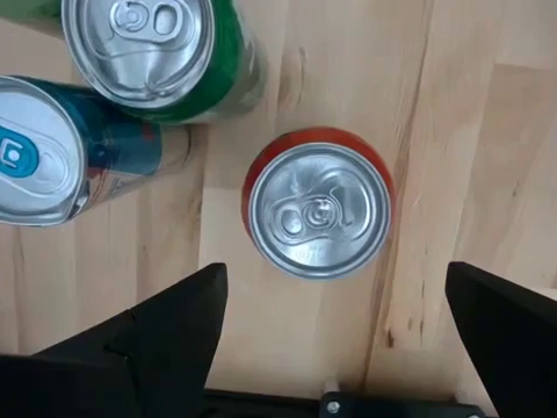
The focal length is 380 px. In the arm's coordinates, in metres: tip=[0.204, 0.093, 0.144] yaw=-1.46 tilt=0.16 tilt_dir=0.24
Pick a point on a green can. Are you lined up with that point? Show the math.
Green can: pixel (159, 48)
Where the gripper would land: (338, 241)
Gap right in the image ≈ -0.060 m
Gap up in the image ≈ 0.068 m
Image right, in the arm's axes = (cos(yaw), sin(yaw)) = (cos(-1.46), sin(-1.46)) = (0.111, -0.994)
Image up, in the arm's axes = (-sin(yaw), cos(yaw)) = (0.994, 0.111)
Move = gap right · image right + gap up · image up = -0.060 · (0.111, -0.994) + 0.068 · (0.994, 0.111) = (0.061, 0.067) m
Target = tip + move = (0.204, 0.093) + (0.061, 0.067) = (0.265, 0.160) m
Length of the move = √(0.061² + 0.067²) = 0.091 m
Lined up (within 0.02 m)? 0.091 ≥ 0.02, so no
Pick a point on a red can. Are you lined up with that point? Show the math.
Red can: pixel (319, 215)
Where the gripper would land: (338, 241)
Gap right in the image ≈ -0.007 m
Gap up in the image ≈ 0.011 m
Image right, in the arm's axes = (cos(yaw), sin(yaw)) = (cos(-1.46), sin(-1.46)) = (0.111, -0.994)
Image up, in the arm's axes = (-sin(yaw), cos(yaw)) = (0.994, 0.111)
Move = gap right · image right + gap up · image up = -0.007 · (0.111, -0.994) + 0.011 · (0.994, 0.111) = (0.010, 0.008) m
Target = tip + move = (0.204, 0.093) + (0.010, 0.008) = (0.214, 0.101) m
Length of the move = √(0.010² + 0.008²) = 0.013 m
Lined up (within 0.02 m)? 0.013 < 0.02, so yes
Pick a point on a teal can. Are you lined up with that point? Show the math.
Teal can: pixel (19, 144)
Where the gripper would land: (338, 241)
Gap right in the image ≈ -0.109 m
Gap up in the image ≈ 0.037 m
Image right, in the arm's axes = (cos(yaw), sin(yaw)) = (cos(-1.46), sin(-1.46)) = (0.111, -0.994)
Image up, in the arm's axes = (-sin(yaw), cos(yaw)) = (0.994, 0.111)
Move = gap right · image right + gap up · image up = -0.109 · (0.111, -0.994) + 0.037 · (0.994, 0.111) = (0.025, 0.112) m
Target = tip + move = (0.204, 0.093) + (0.025, 0.112) = (0.229, 0.205) m
Length of the move = √(0.025² + 0.112²) = 0.115 m
Lined up (within 0.02 m)? 0.115 ≥ 0.02, so no
